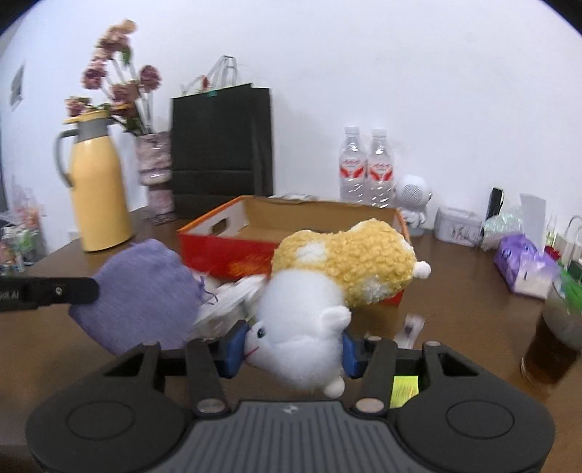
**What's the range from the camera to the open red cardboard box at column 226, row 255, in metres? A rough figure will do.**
0.37 metres.

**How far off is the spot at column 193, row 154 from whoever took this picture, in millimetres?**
596 millimetres.

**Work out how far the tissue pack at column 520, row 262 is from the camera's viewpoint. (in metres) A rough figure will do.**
0.33 metres.

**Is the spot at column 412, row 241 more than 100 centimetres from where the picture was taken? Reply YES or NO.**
NO.

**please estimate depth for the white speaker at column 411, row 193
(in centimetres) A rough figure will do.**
53 centimetres.

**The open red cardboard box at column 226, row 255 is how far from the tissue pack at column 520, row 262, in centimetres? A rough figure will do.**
47 centimetres.

